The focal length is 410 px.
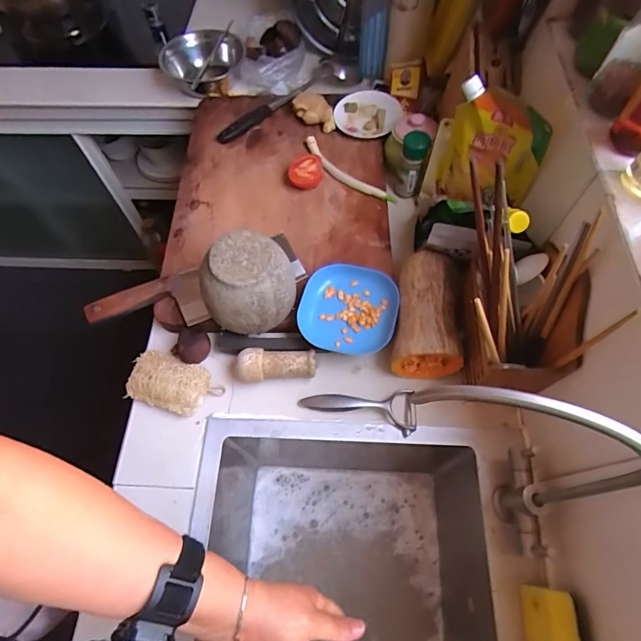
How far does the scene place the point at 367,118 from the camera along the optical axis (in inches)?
28.90

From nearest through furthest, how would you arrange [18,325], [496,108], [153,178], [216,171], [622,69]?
[622,69] → [496,108] → [216,171] → [153,178] → [18,325]

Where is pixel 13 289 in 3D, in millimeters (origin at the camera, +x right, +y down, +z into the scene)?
(-1189, -121, 1597)

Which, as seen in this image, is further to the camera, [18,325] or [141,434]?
[18,325]

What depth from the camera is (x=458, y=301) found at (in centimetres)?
56.4

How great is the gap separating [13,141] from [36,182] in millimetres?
154

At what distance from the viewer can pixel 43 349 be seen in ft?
5.559

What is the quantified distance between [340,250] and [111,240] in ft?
3.456

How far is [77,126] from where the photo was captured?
95.3cm

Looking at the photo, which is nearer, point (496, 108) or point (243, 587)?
point (243, 587)

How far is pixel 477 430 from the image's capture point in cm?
53.7

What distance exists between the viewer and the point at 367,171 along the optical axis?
70.5 cm

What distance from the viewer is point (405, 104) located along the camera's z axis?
0.743 m

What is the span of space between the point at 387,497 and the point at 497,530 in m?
0.224

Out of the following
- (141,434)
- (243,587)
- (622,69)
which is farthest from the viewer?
(141,434)

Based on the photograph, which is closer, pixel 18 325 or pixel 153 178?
pixel 153 178

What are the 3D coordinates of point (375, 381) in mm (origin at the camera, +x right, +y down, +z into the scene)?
(75, 83, 563)

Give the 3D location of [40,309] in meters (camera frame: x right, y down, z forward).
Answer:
(-1.109, -0.046, 1.635)

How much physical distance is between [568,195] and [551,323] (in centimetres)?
13.7

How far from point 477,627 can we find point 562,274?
0.559m

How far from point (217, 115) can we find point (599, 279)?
0.702 meters

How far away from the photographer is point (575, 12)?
45.7 cm

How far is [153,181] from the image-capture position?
1.239 m
